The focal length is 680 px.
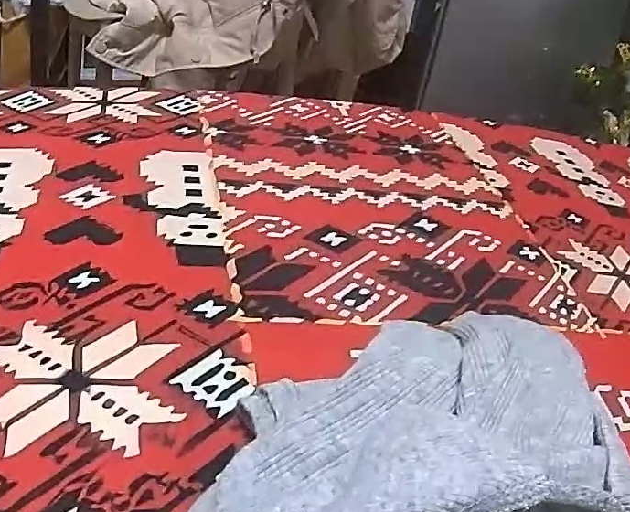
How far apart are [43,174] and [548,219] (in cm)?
37.5

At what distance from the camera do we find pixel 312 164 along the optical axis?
514 mm

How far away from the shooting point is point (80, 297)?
13.20 inches

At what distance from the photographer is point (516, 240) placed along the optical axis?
478mm

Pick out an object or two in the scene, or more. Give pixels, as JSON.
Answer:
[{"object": "crumpled grey knit sweater", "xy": [450, 485]}]

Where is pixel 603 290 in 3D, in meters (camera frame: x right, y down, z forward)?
(0.203, 0.016, 0.449)

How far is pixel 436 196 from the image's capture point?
0.51 meters

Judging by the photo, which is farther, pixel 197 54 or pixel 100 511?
pixel 197 54

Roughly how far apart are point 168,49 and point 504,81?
3.352 feet

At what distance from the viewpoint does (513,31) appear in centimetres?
164.1

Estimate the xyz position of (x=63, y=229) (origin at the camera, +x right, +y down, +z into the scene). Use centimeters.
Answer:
(-14.7, -2.0, 38.4)

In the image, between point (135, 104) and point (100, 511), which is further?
point (135, 104)

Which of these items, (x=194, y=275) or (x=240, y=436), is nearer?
(x=240, y=436)

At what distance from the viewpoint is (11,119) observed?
0.50 metres

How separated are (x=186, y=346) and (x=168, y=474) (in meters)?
0.08

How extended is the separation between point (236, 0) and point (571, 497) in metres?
1.00

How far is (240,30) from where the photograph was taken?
103.3 centimetres

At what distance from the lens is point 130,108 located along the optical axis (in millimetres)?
548
